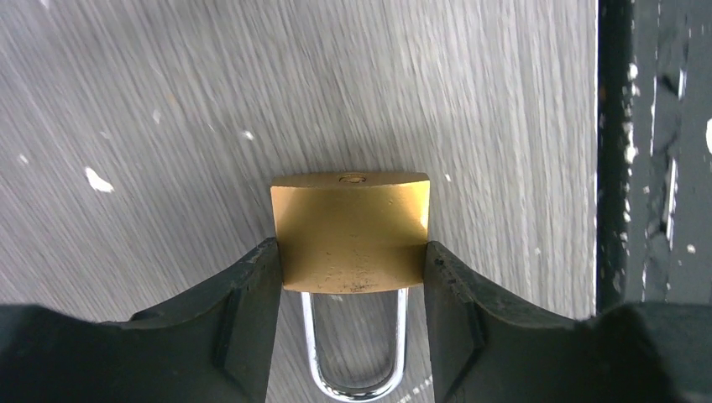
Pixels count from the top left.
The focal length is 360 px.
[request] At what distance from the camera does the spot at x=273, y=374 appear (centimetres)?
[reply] 17.8cm
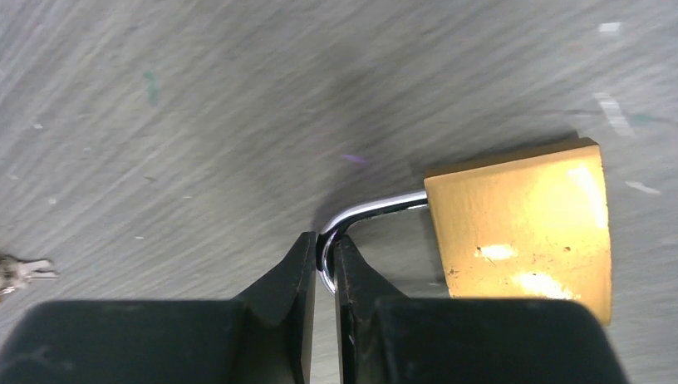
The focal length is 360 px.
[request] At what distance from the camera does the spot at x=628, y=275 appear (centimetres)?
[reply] 12.8cm
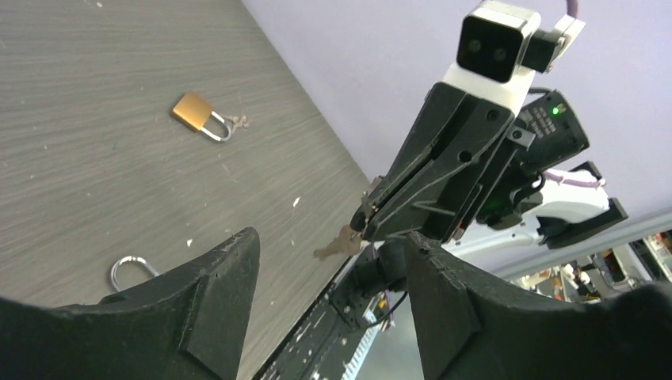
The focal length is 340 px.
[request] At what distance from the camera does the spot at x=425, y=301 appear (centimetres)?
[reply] 11.1cm
